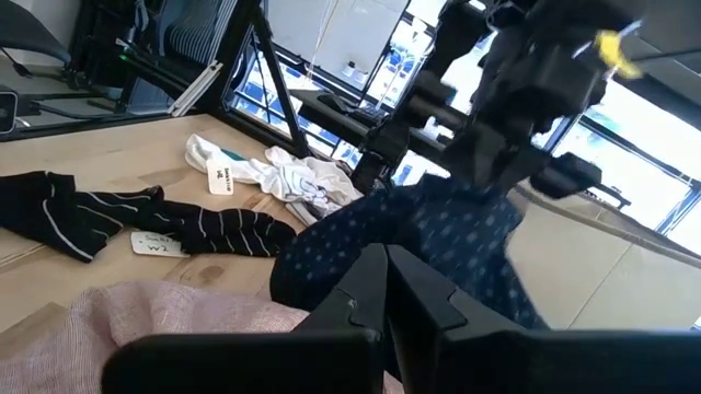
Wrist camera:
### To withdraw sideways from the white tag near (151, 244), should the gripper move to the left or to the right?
Right

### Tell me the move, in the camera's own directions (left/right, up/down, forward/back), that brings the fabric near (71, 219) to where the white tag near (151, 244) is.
5.3 cm to the right, then 2.5 cm down, then 2.9 cm forward

